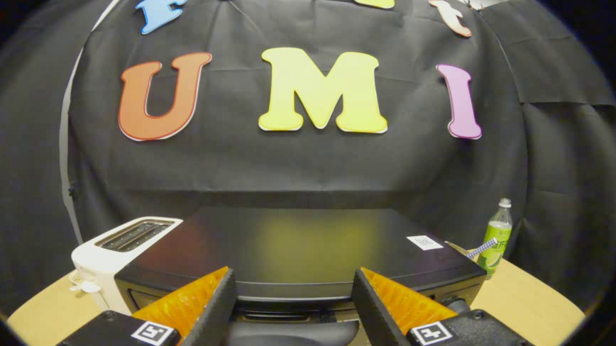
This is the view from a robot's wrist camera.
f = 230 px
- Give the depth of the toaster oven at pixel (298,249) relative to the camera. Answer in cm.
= 21.0
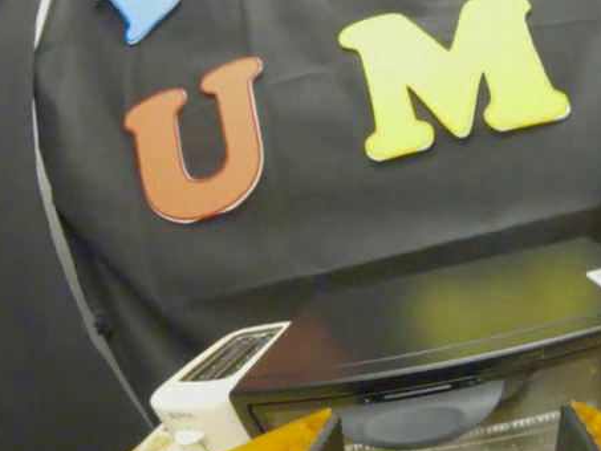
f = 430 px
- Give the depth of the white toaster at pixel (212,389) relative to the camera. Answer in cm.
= 36.7
